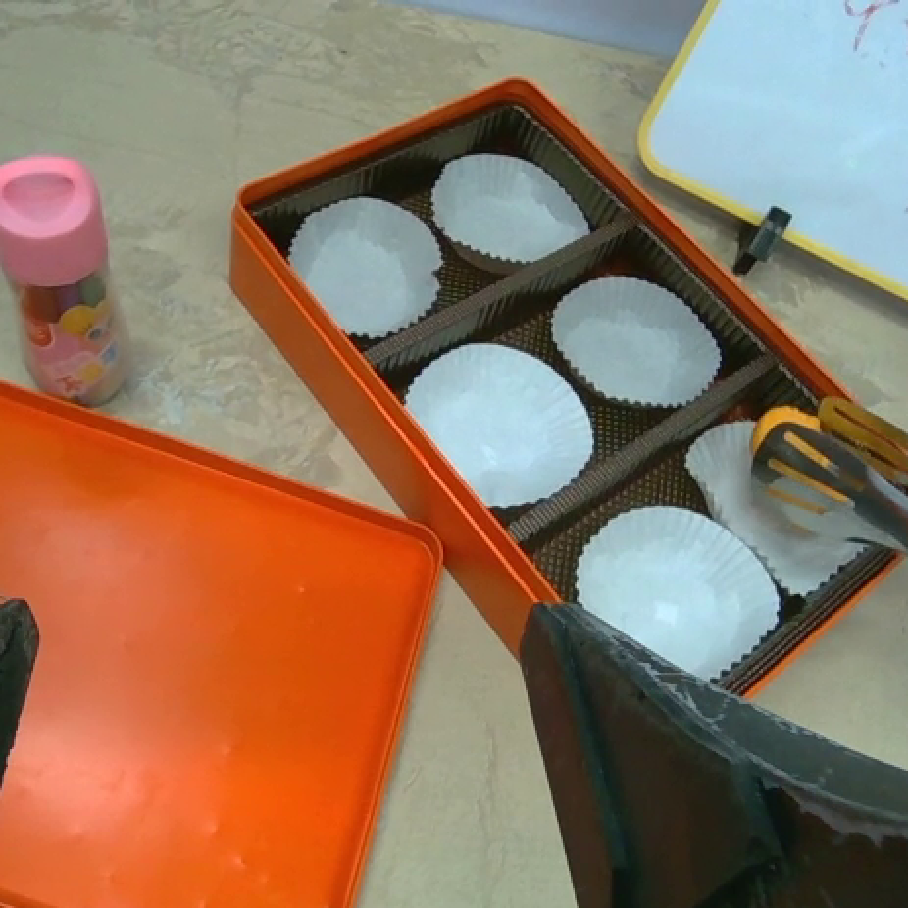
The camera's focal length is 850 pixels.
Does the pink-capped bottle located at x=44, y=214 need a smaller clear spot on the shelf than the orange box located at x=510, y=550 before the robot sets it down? yes
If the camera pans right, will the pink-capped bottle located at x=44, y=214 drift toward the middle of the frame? no
